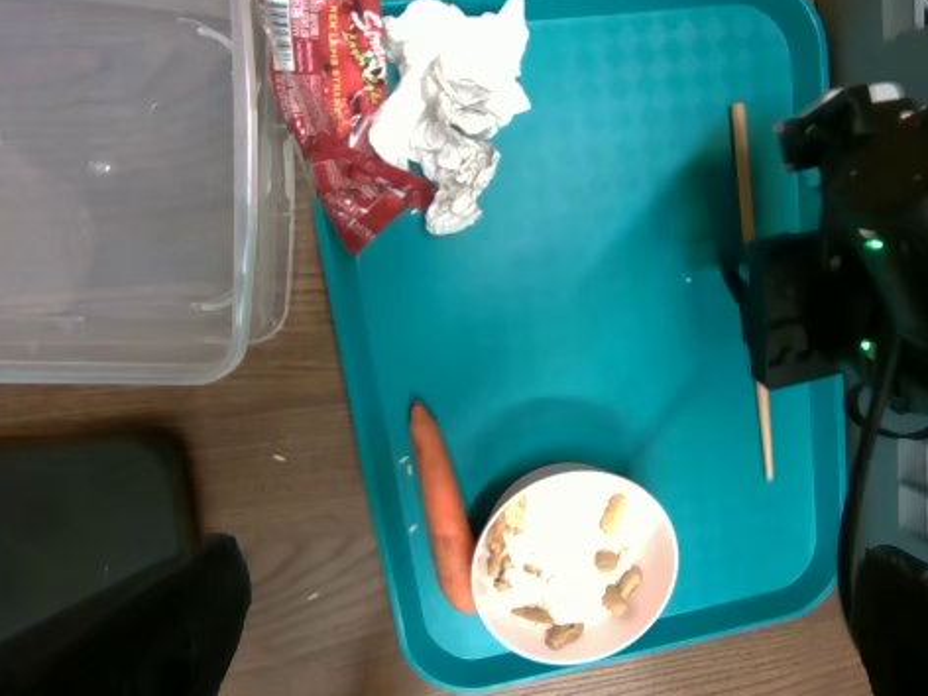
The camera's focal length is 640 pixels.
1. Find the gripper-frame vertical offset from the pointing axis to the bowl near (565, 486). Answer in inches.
7 down
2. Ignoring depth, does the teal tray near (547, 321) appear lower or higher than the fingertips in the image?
higher
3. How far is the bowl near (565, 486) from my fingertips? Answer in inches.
12
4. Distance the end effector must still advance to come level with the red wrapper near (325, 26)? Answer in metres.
0.27
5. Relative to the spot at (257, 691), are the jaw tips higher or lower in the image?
higher
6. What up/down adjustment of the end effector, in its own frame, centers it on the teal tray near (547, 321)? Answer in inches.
3 down
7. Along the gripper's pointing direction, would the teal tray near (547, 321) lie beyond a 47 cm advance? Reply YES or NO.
NO
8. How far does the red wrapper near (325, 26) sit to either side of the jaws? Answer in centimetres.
11 left
